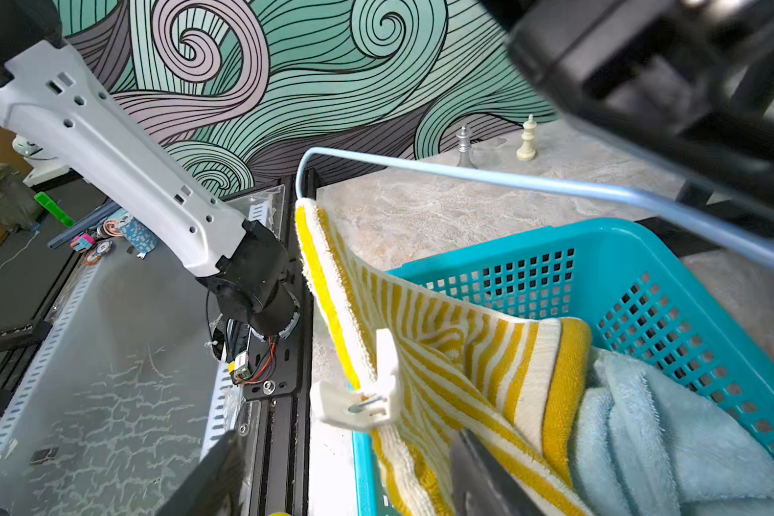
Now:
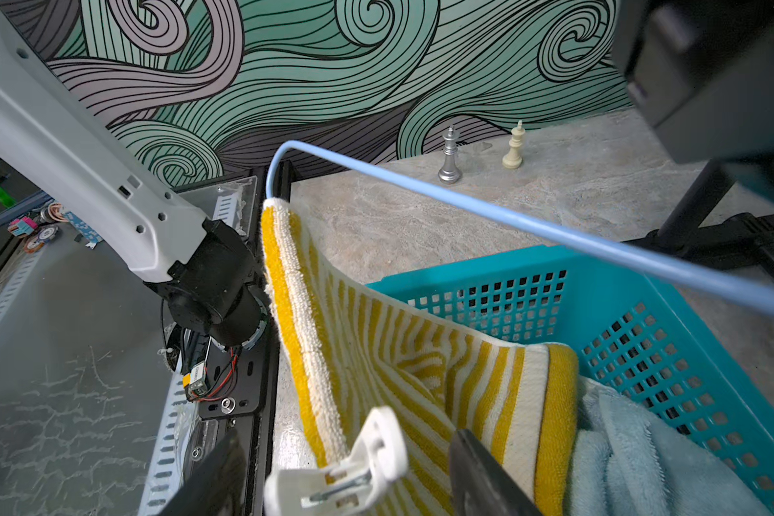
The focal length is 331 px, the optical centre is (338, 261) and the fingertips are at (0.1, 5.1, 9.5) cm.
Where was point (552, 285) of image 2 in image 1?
[562, 263]
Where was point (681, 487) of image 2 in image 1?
[680, 430]
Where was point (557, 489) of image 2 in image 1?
[562, 432]
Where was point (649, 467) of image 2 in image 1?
[645, 409]
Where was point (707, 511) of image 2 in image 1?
[703, 449]
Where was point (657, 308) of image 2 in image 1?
[659, 276]
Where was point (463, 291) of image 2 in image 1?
[477, 273]
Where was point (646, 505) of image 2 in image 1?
[642, 442]
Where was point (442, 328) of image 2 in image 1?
[459, 309]
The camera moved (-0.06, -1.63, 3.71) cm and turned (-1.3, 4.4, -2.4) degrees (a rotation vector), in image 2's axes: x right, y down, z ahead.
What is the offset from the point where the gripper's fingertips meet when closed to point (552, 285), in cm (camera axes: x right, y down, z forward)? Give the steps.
Match in image 1: (562, 263)
Lens distortion: small
Without the rotation = (562, 263) rotated by (1.3, -4.4, 2.4) degrees = (527, 264)
Disparity in x = 527 - 552 = -25 px
Pixels from centre = 527 - 338 = 189 px
Depth = (focal length * move right - pixels from centre * move ahead) / disparity = (331 * (-0.06) - 189 * 3.71) / (-25) = (-19.86 - 701.19) / (-25) = -721.05 / (-25) = 28.8 cm
Right of the camera = (x - centre x) * depth / focal length = (552 - 338) * 28.8 / 331 = 18.6 cm
Down from the camera = (y - centre y) * depth / focal length = (285 - 261) * 28.8 / 331 = 2.1 cm
Offset = (right, down, depth) - fingertips = (18.6, 2.1, 28.8) - (0.1, 5.1, 9.5) = (18.5, -3.0, 19.3) cm
Would the fingertips close on that exact spot? no
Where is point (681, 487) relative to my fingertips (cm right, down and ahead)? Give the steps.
Match in image 1: (680, 430)
Lens distortion: small
Without the rotation = (680, 430) rotated by (1.3, -4.4, 2.4) degrees = (622, 422)
Disparity in y = 422 - 487 = -65 px
Pixels from centre = 422 - 261 = 161 px
Depth = (focal length * move down - pixels from centre * move ahead) / disparity = (331 * (-1.63) - 161 * 3.71) / (-65) = (-539.53 - 597.31) / (-65) = -1136.84 / (-65) = 17.5 cm
Right of the camera ~ 18.2 cm
Down from the camera ~ 11.2 cm
Offset = (right, down, depth) - fingertips = (18.2, 11.2, 17.5) - (0.1, 5.1, 9.5) = (18.1, 6.1, 8.0) cm
Would the fingertips close on that exact spot? no
